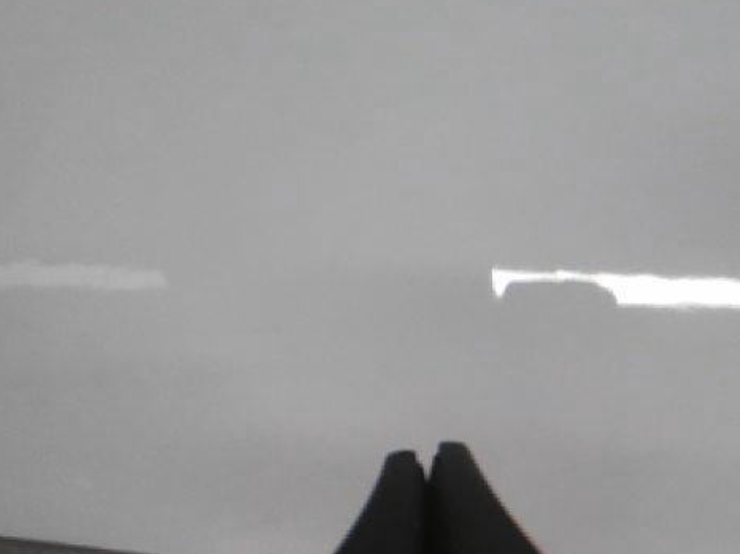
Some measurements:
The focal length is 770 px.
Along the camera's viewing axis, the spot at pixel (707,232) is 255 mm out.
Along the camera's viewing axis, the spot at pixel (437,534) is 90 mm out.
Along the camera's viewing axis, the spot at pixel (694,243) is 257 mm out.
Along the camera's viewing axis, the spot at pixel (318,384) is 293 mm out.
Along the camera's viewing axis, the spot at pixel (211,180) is 301 mm out.
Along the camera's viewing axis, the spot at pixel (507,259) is 273 mm out.
